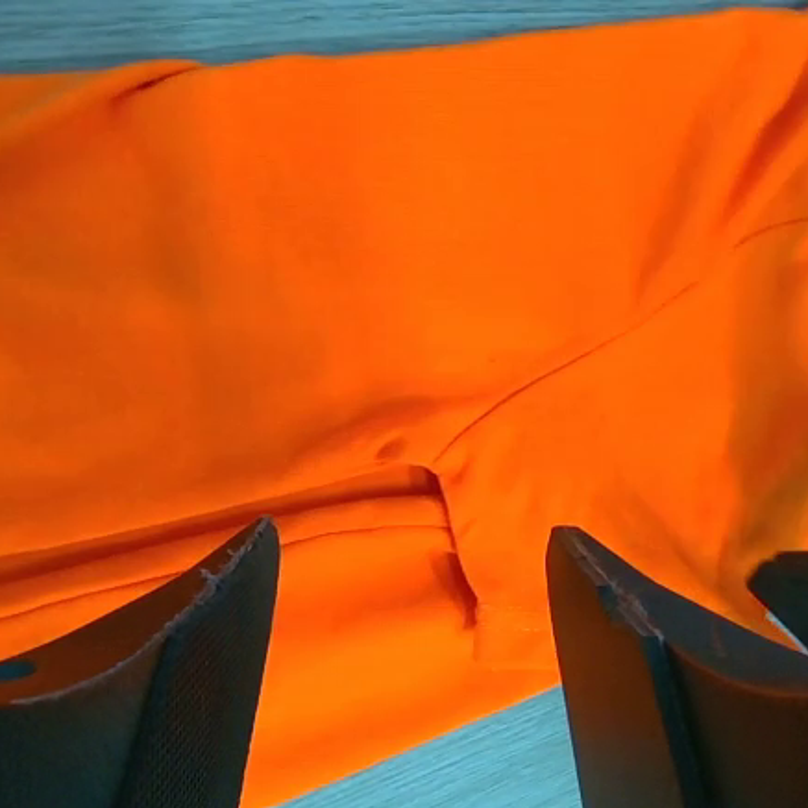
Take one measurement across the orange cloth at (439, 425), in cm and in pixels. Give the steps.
Actual size ~ 20.5 cm
Edge pixels: (408, 52), (464, 720)
Size in the image = sqrt((464 - 408)**2 + (720 - 52)**2) = 670 px
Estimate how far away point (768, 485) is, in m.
0.270
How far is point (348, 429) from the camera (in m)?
0.202
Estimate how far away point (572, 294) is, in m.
0.217
